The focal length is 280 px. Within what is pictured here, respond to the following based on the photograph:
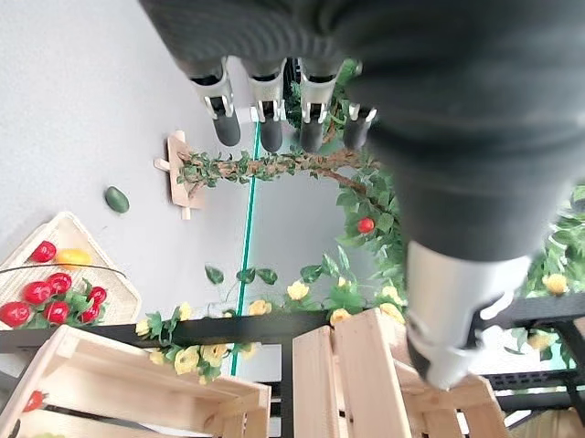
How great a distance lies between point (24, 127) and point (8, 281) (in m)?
0.436

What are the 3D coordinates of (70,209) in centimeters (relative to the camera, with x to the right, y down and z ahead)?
(-71.7, -8.0, 88.9)

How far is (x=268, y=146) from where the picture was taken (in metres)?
0.193

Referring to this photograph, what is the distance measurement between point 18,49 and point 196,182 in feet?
2.814

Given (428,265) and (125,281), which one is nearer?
(428,265)

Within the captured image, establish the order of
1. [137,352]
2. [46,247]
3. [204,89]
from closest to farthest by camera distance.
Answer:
[204,89], [137,352], [46,247]

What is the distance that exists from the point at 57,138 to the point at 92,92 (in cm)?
28.9

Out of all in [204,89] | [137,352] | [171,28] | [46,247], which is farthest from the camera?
[46,247]

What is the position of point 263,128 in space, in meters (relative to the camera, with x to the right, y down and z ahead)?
(-0.023, -0.066, 0.175)

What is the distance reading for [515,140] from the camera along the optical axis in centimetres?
4.8

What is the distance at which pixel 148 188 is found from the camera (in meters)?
1.287

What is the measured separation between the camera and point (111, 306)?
896mm

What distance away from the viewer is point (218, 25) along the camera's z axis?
0.065m

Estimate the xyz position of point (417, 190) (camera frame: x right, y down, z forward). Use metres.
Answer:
(0.025, -0.010, 0.061)

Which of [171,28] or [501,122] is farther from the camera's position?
[171,28]

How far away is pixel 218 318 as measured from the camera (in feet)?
1.239

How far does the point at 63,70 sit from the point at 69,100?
0.100m

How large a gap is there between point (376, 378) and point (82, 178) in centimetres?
110.7

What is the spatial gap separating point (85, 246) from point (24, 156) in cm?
28.7

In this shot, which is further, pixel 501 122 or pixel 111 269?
pixel 111 269

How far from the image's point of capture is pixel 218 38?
0.226 ft

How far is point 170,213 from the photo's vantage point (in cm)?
143.9

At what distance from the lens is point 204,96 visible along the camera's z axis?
132 mm
